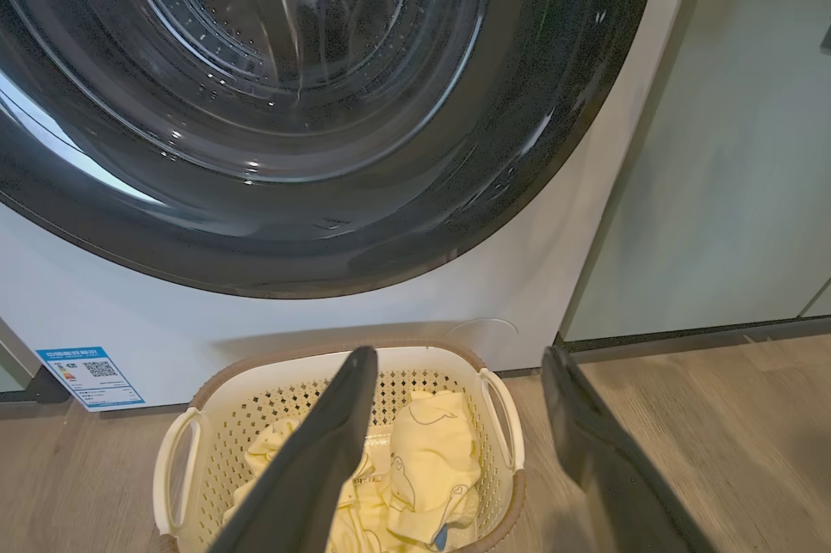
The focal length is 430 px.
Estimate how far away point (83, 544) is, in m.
0.432
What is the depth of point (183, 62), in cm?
31.3
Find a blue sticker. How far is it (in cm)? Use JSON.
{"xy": [82, 366], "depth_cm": 44.9}
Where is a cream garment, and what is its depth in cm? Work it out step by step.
Pixel: (434, 474)
Opposite edges: (428, 545), (440, 392)
Size in pixels = √((440 - 428)² + (545 - 392)²) = 153 px
True size ≈ 14.6 cm
Distance from the camera = focal length × true size / size in pixels = 430 × 14.6 / 153 = 41.0 cm
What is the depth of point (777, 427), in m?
0.619
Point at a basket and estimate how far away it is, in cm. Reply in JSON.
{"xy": [266, 390], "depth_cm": 45.1}
